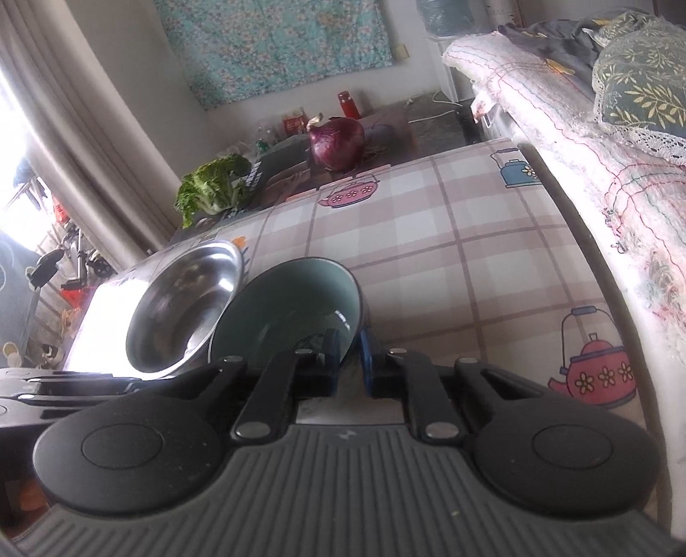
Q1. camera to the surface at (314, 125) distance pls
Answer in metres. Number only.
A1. 0.478

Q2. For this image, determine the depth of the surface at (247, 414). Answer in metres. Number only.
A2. 0.060

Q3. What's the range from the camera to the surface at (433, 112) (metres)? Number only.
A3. 1.505

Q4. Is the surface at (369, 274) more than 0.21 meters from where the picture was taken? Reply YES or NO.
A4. YES.

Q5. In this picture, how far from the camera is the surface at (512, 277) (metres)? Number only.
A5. 0.213

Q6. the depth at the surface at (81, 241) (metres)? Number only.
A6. 1.382

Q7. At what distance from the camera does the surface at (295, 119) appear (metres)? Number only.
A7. 1.851

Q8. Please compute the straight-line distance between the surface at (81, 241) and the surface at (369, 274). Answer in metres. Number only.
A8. 1.920

